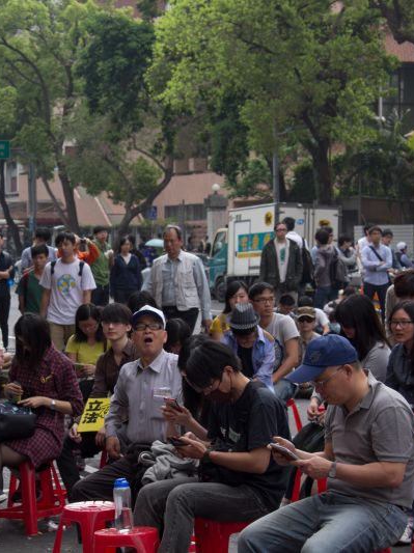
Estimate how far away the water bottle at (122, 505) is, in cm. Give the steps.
Edge pixels: (121, 477), (123, 531)
True span ≈ 28.0 cm
Span in pixels = √((123 - 121)² + (531 - 477)²) = 54 px
Focal length ≈ 1250 px
Distance = focal length · true span / span in pixels = 1250 · 28.0 / 54 = 648.1 cm
